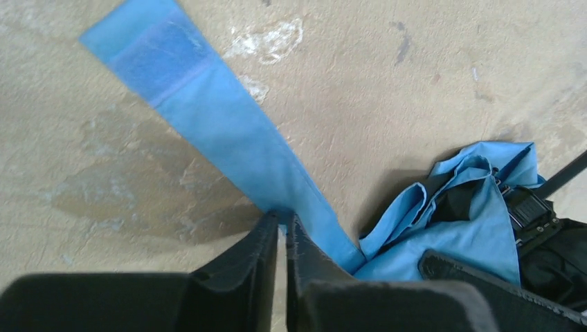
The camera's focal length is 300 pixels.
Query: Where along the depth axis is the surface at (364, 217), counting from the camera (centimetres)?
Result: 17.5cm
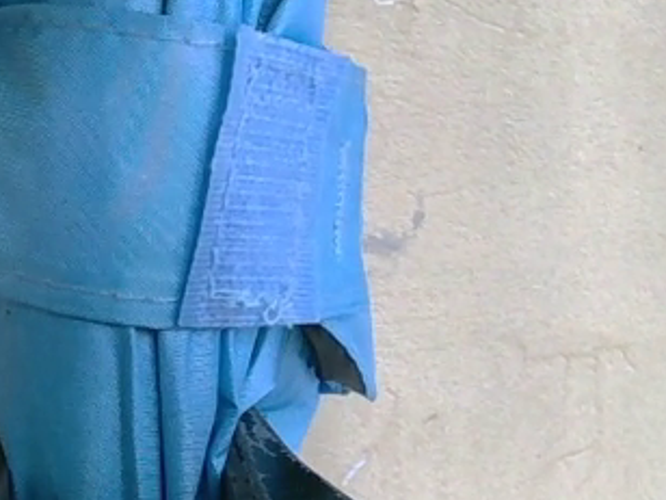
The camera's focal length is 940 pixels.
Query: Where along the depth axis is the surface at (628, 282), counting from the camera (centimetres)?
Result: 26.1cm
